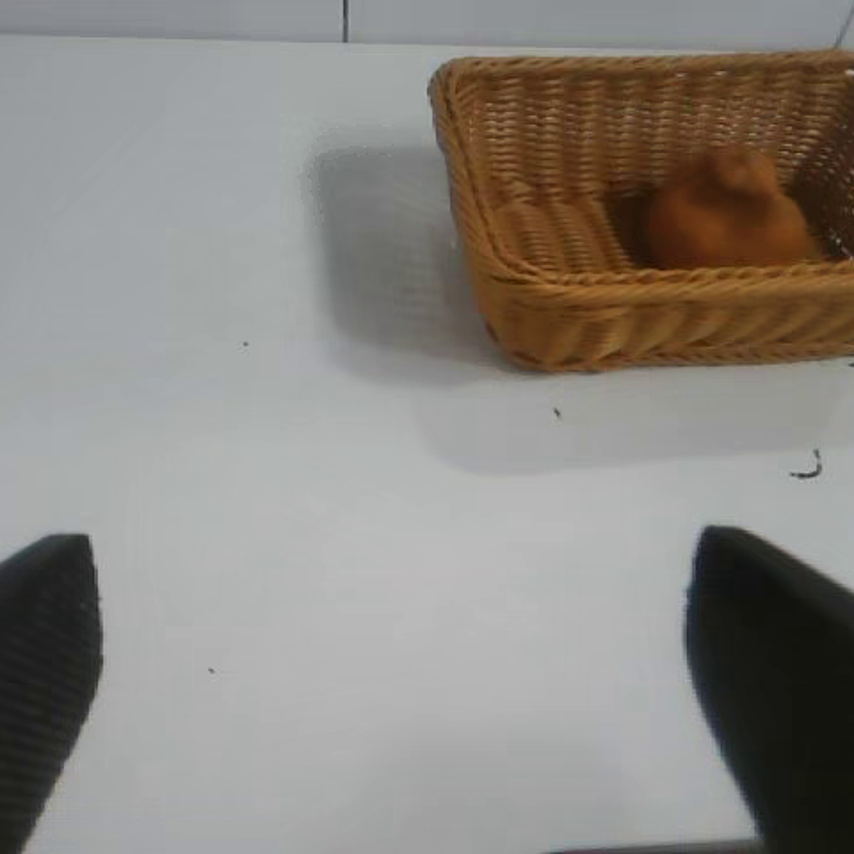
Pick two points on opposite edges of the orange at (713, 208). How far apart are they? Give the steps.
Physical size: about 8.2 cm
Edge pixels: (640, 211), (797, 206)
Size in the image = sqrt((797 - 640)^2 + (211 - 206)^2) = 157 px
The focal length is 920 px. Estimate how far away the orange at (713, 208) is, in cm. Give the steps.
Distance = focal length * physical size / size in the image = 920 * 8.2 / 157 = 48.1 cm
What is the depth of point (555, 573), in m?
0.409
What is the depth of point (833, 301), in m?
0.432
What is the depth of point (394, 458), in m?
0.443
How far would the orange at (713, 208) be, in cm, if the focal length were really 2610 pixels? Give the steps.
Distance = focal length * physical size / size in the image = 2610 * 8.2 / 157 = 136.3 cm
